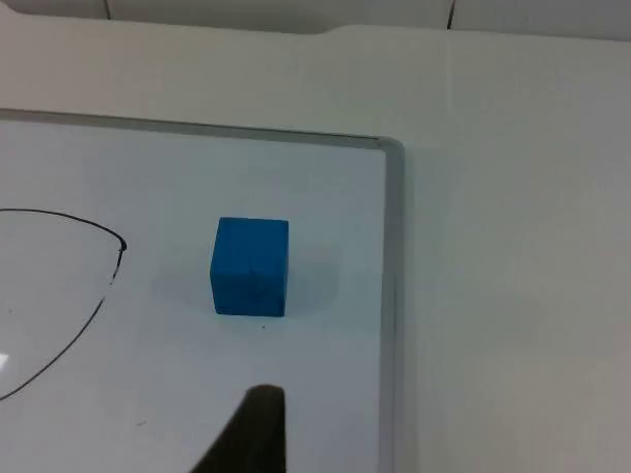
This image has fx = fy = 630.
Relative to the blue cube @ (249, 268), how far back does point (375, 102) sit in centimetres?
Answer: 22.4 cm
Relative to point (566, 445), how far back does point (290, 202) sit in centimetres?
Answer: 13.5 cm
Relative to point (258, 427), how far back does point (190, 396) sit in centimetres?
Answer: 31.1 cm
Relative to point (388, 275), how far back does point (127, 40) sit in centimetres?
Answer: 21.6 cm
